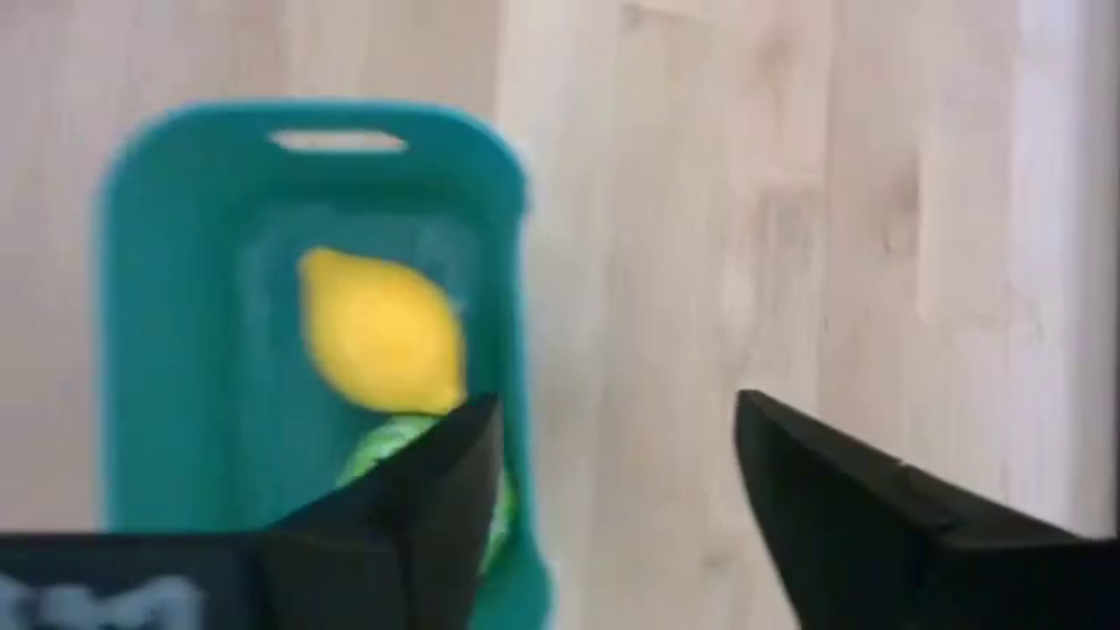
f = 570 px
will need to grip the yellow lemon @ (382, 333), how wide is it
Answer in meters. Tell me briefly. For the yellow lemon @ (382, 333), the width is 0.045 m.
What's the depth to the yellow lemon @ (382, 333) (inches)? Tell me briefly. The depth of the yellow lemon @ (382, 333) is 6.4 in.
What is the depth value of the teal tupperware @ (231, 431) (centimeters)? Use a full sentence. Relative to the camera, the teal tupperware @ (231, 431) sits at a depth of 18.8 cm.
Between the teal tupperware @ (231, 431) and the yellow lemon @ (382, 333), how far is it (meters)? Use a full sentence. The vector from the yellow lemon @ (382, 333) to the teal tupperware @ (231, 431) has a length of 0.072 m.
